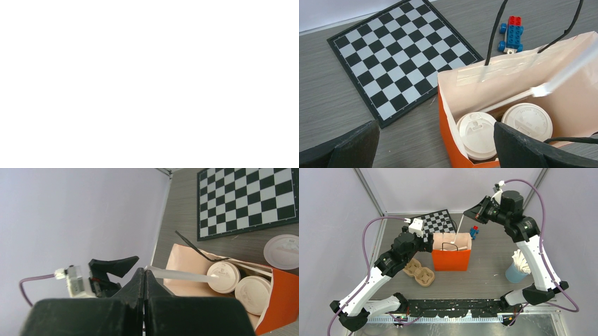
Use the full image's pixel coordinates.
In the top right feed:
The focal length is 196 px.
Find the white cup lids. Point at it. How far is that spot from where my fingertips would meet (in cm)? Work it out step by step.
Where the fingertips would meet: pixel (436, 126), depth ≈ 14.9 cm
White cup lids: pixel (526, 121), depth ≈ 35.1 cm
Forward = object depth - fingertip depth = 35.1 - 14.9 = 20.2 cm
Right of the fingertips ≈ 16.0 cm
Down from the fingertips ≈ 1.5 cm
Distance = sqrt(forward^2 + right^2 + down^2) = sqrt(20.2^2 + 16.0^2 + 1.5^2) = 25.8 cm
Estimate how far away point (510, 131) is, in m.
0.12
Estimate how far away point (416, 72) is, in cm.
50.2
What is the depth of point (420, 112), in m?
0.49
